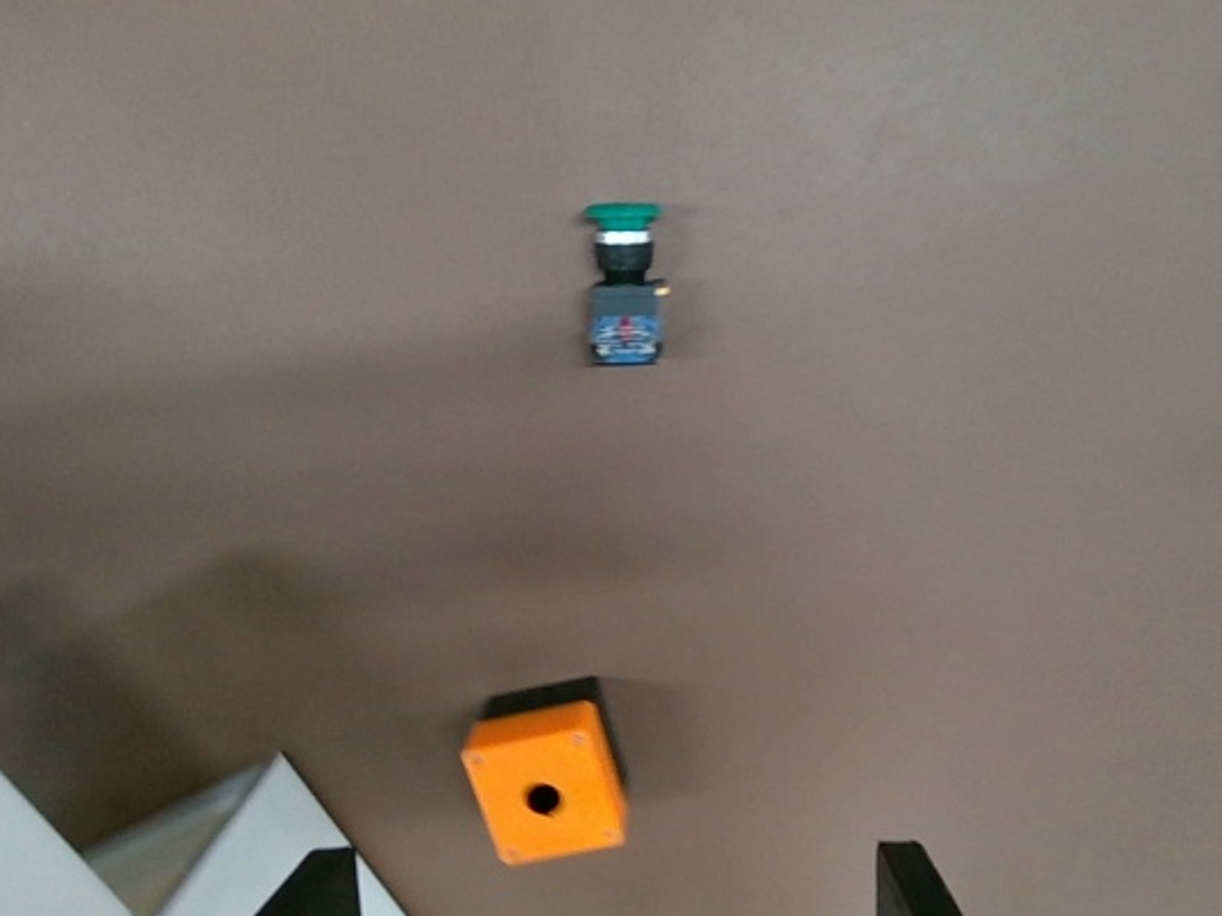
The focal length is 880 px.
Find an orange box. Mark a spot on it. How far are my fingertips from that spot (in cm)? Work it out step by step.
Where the fingertips would meet: at (618, 855), depth ≈ 16.4 cm
Orange box: at (542, 769), depth ≈ 48.8 cm
Forward = object depth − fingertip depth = 48.8 − 16.4 = 32.4 cm
Right of the fingertips ≈ -6.3 cm
Down from the fingertips ≈ 7.0 cm
Distance = √(forward² + right² + down²) = √(32.4² + (-6.3)² + 7.0²) = 33.7 cm
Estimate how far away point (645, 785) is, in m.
0.563
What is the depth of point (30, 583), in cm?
52.3
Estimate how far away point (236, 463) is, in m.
0.496
